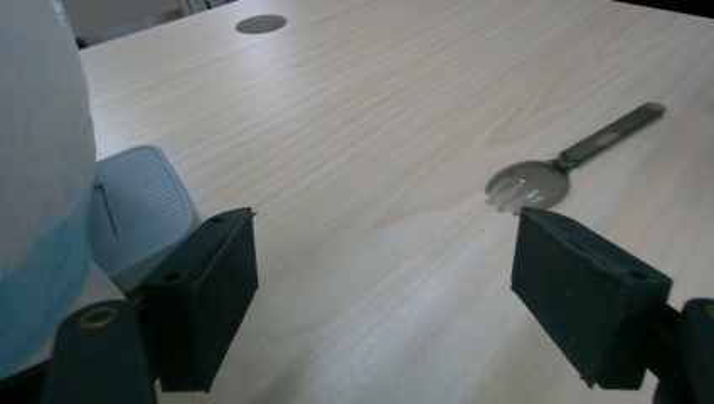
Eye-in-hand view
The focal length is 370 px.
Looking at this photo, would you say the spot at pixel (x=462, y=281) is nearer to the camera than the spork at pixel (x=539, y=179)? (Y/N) Y.
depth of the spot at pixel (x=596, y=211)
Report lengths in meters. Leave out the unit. 0.176
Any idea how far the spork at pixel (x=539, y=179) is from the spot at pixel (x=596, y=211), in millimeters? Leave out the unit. 30
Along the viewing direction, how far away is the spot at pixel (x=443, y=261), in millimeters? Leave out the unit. 158
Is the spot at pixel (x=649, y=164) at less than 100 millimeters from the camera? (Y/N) N.
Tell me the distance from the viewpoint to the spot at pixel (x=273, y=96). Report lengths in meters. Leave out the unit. 0.255
